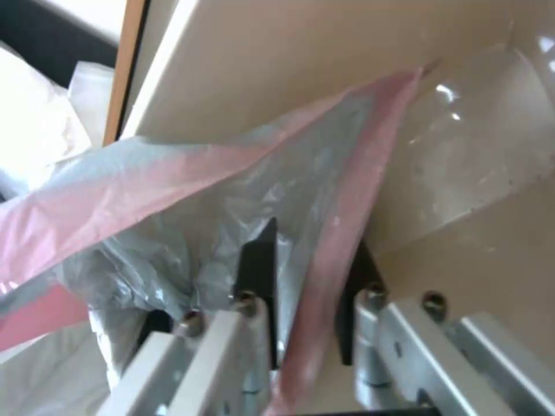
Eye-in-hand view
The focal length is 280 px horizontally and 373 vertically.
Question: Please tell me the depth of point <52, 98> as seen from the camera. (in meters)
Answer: Point <52, 98> sits about 0.590 m away.

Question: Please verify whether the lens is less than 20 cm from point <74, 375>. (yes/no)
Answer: No.

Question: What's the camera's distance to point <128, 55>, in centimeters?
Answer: Roughly 27.2 cm from the viewpoint.

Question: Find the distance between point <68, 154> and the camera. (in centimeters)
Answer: Maybe 54.7 cm.

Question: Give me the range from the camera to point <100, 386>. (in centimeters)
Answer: Roughly 41.4 cm.

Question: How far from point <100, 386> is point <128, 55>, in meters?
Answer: roughly 0.360 m

